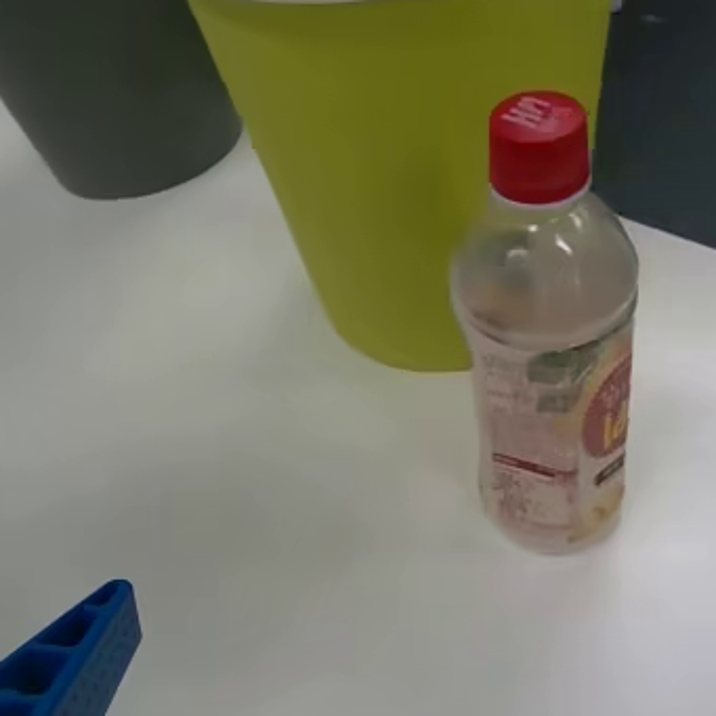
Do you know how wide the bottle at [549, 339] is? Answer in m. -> The breadth of the bottle at [549, 339] is about 0.061 m.
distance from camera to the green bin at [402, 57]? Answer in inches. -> The green bin at [402, 57] appears at a camera distance of 12.0 in.
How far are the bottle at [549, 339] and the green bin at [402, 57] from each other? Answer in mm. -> The 3D distance between the bottle at [549, 339] and the green bin at [402, 57] comes to 120 mm.
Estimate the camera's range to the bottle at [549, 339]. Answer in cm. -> Relative to the camera, the bottle at [549, 339] sits at a depth of 27.7 cm.
